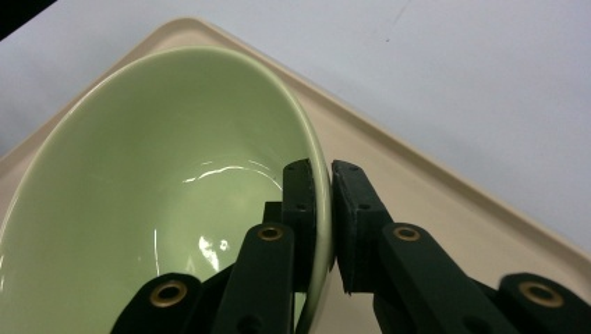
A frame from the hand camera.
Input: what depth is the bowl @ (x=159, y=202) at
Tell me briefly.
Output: Around 5.6 inches.
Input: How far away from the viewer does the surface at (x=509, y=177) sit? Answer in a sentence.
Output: I'd say 6.7 inches.
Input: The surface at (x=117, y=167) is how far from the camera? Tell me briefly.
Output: 5.2 inches from the camera.
